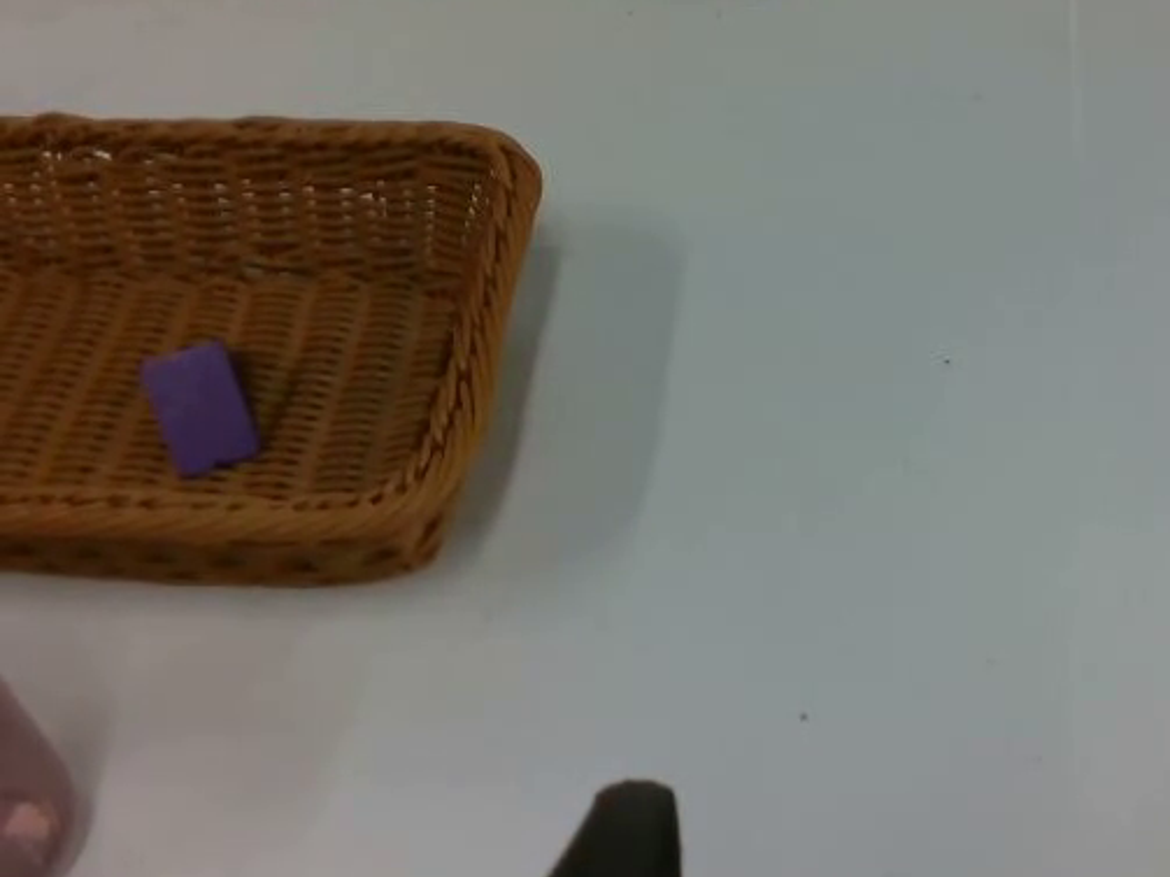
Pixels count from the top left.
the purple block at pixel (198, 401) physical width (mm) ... 28
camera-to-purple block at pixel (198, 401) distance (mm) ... 487
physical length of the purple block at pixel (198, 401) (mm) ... 41
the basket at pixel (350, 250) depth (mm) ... 566
